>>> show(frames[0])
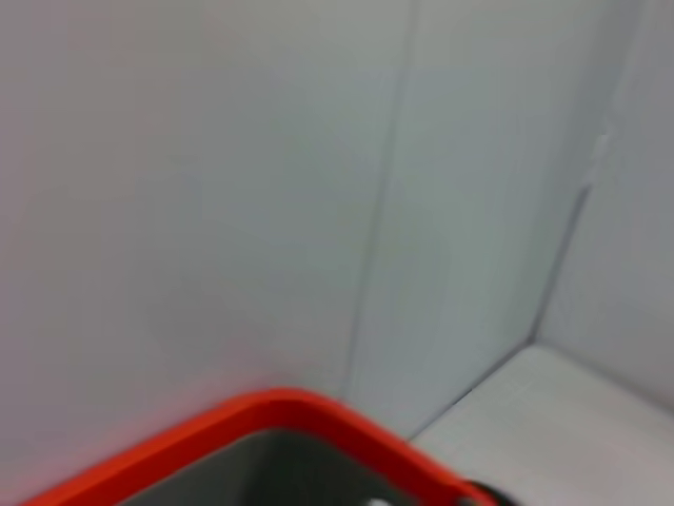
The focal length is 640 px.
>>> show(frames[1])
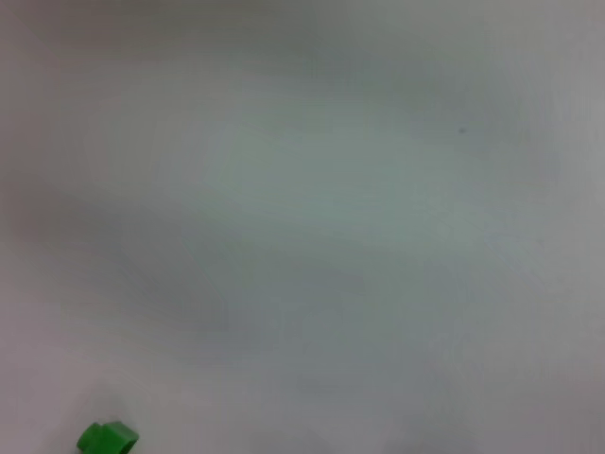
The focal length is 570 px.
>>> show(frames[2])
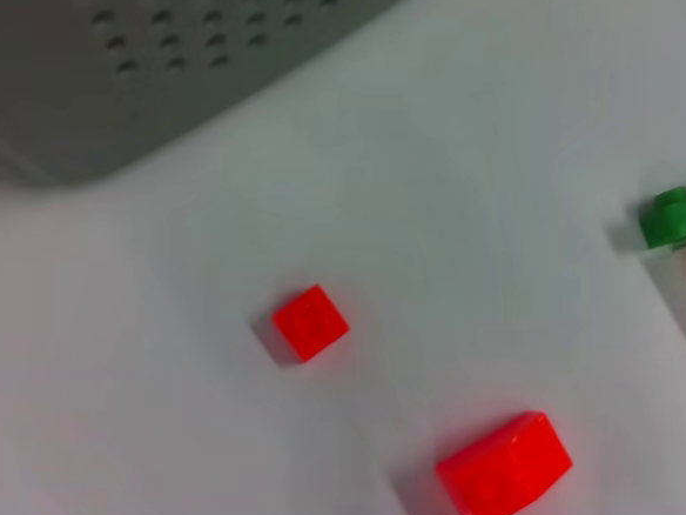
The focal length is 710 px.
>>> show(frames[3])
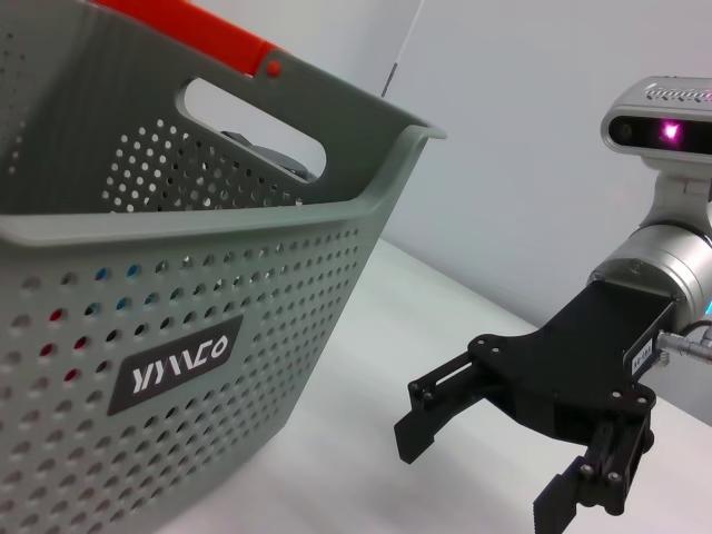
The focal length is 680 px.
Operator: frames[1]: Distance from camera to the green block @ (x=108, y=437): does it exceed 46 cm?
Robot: no
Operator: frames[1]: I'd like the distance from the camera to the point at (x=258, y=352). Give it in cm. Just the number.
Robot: 20.3
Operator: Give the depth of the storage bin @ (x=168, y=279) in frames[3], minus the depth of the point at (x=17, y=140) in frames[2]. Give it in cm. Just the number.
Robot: 4.9
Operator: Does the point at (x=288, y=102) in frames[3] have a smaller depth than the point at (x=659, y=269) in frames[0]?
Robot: yes
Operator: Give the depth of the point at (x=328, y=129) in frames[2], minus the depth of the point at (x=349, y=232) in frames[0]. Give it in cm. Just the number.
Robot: -17.4
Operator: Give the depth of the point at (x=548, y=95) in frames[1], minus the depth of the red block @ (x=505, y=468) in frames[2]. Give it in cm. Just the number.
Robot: 4.5
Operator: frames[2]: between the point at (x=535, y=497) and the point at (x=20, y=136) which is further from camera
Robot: point at (x=535, y=497)
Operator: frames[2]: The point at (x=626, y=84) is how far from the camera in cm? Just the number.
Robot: 21.8
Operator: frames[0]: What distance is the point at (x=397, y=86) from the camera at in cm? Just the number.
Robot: 36.0
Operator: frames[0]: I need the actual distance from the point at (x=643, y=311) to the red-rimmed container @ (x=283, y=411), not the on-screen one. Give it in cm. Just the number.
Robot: 52.8
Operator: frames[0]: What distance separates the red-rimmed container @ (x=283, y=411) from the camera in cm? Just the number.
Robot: 35.4
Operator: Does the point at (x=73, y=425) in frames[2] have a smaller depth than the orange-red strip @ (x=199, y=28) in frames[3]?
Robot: yes
